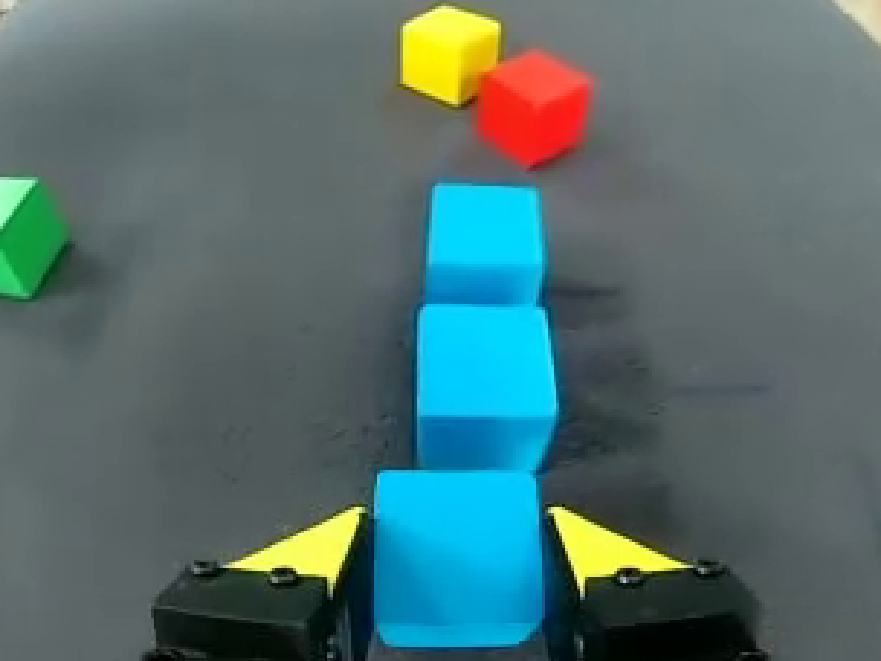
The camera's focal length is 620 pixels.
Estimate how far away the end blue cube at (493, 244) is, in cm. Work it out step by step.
Physical size ≈ 2.9 cm
Edges: (430, 242), (543, 247)
Size in the image = √((543 − 430)² + (247 − 242)²) = 113 px
Distance = focal length × physical size / size in the image = 620 × 2.9 / 113 = 15.9 cm
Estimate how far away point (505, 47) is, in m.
0.288
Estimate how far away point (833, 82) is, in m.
0.309
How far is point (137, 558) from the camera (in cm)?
12.2
